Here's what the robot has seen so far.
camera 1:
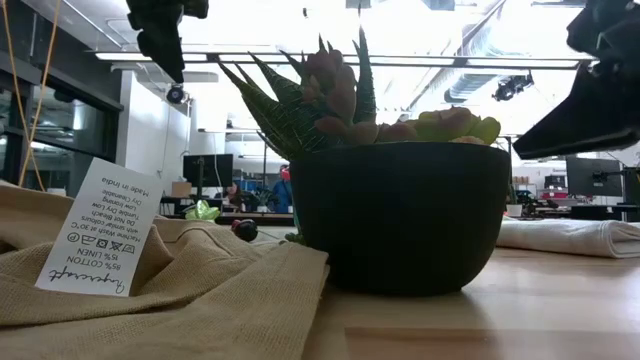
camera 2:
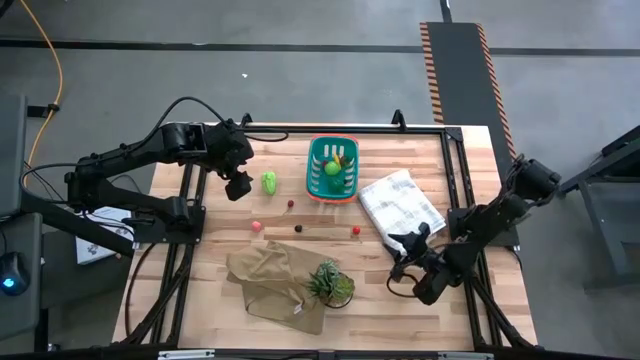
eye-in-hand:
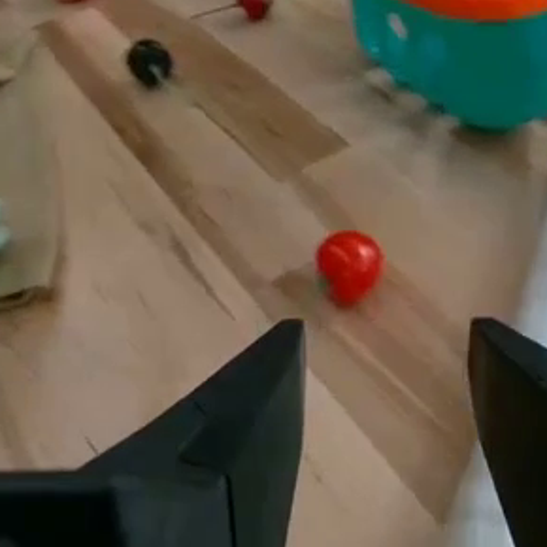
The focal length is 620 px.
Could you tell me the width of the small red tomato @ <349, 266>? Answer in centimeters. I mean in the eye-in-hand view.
2.4 centimeters

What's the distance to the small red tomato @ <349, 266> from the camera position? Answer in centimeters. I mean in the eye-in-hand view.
22.0 centimeters

